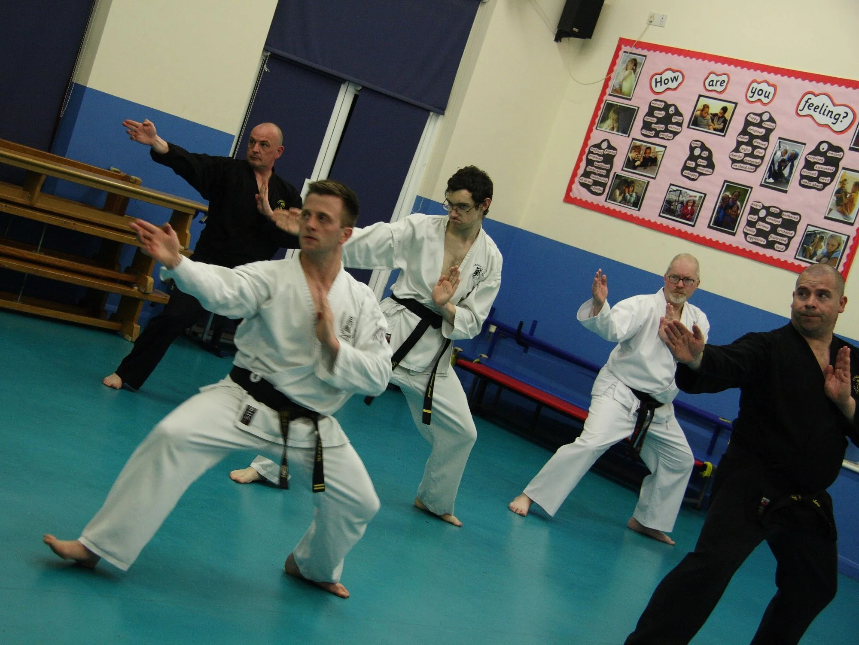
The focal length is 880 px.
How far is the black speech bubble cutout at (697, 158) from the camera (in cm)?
687.5
